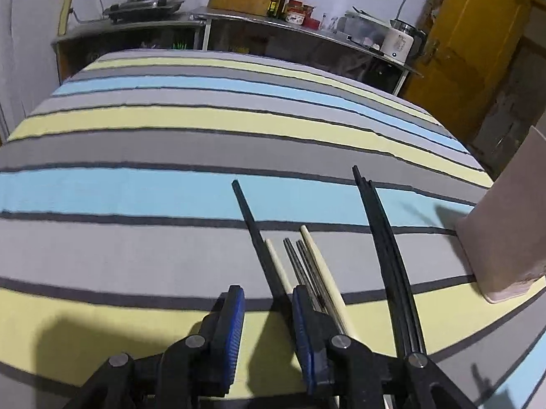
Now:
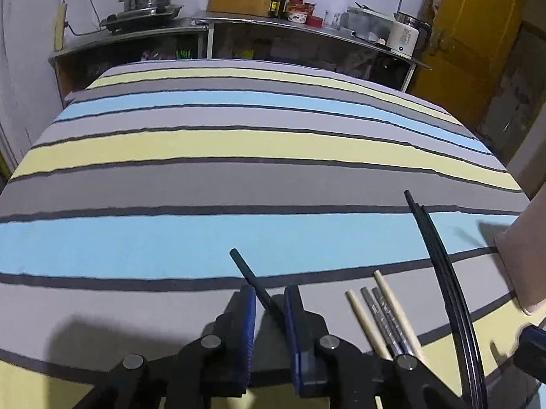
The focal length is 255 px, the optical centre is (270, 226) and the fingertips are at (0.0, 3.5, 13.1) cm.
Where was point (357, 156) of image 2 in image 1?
[310, 134]
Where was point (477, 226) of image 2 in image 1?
[434, 209]
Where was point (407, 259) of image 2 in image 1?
[342, 222]
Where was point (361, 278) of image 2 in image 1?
[287, 230]
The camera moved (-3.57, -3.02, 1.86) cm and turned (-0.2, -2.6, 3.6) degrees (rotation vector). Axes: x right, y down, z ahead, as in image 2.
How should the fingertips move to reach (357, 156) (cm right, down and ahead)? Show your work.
In image 1: (310, 134)
Lens distortion: too large to triangulate
Depth ≈ 22.6 cm
Right of the camera ≈ 8.3 cm
Down from the camera ≈ -6.6 cm
From the fingertips = (right, down, depth) - fingertips = (8.3, -6.6, 22.6) - (0.0, 3.5, 13.1) = (8.3, -10.1, 9.5) cm
If I closed now, would that point be between the fingertips? no
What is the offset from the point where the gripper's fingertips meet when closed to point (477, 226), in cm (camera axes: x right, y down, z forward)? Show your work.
In image 1: (434, 209)
Lens distortion: too large to triangulate
Depth ≈ 19.9 cm
Right of the camera ≈ 21.4 cm
Down from the camera ≈ 0.0 cm
From the fingertips = (right, down, depth) - fingertips = (21.4, 0.0, 19.9) - (0.0, 3.5, 13.1) = (21.4, -3.5, 6.8) cm
If I closed now, would that point be between the fingertips? no
